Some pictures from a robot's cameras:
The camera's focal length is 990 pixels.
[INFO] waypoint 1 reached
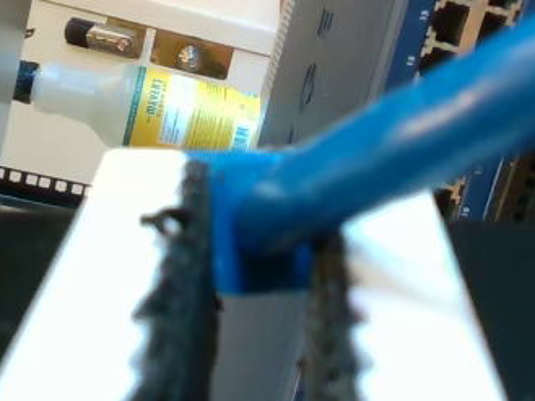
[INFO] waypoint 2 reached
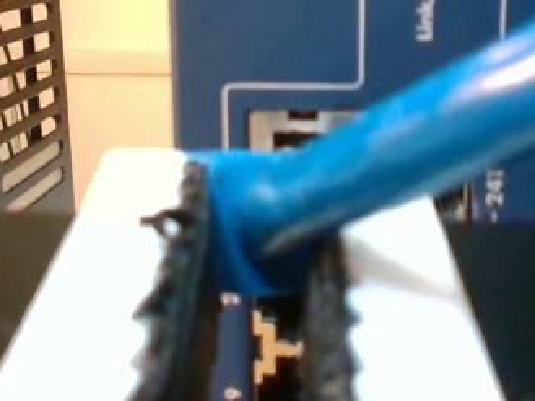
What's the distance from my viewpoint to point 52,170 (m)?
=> 0.533 m
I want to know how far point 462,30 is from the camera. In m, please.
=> 0.121 m
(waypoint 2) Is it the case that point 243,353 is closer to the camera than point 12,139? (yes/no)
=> Yes
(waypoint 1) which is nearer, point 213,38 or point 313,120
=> Point 313,120
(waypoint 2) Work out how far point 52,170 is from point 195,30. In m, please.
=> 0.422 m
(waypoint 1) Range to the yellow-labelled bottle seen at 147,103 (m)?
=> 0.787 m
